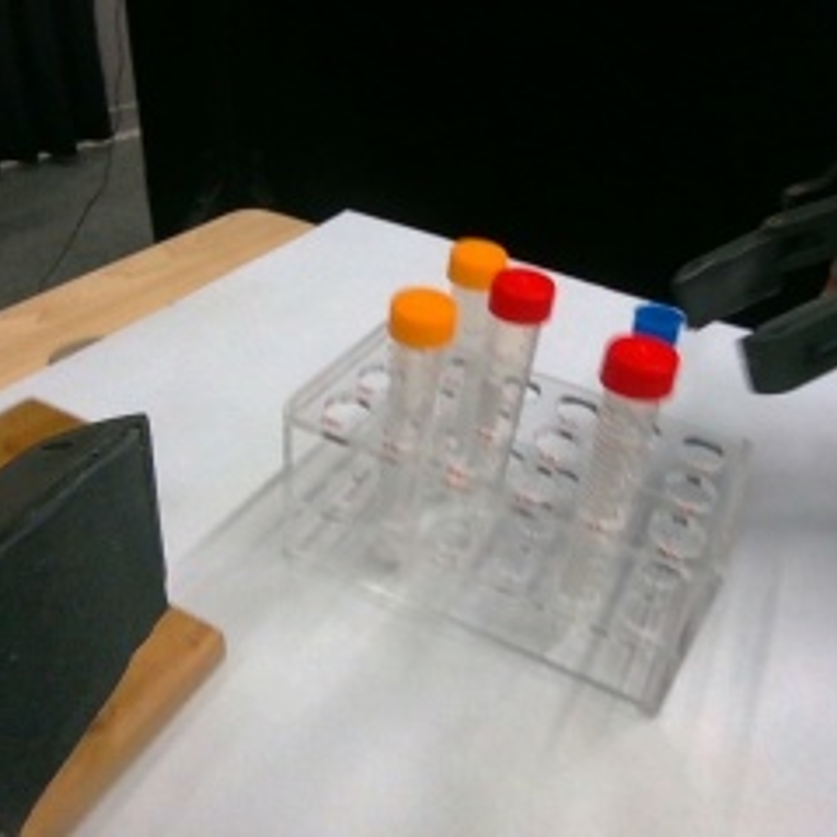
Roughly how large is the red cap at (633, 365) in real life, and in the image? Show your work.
True size: about 2.0 cm
Opposite edges: (604, 358), (675, 376)
Size in the image = sqrt((675 - 604)^2 + (376 - 358)^2) = 73 px
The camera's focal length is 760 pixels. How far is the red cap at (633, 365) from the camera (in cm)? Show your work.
Depth = focal length * true size / size in the image = 760 * 2.0 / 73 = 20.8 cm
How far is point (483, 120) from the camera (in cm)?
112.2
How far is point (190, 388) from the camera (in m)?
0.39
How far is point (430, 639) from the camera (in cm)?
27.9
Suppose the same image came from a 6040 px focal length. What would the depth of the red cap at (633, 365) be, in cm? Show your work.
Depth = focal length * true size / size in the image = 6040 * 2.0 / 73 = 165.5 cm
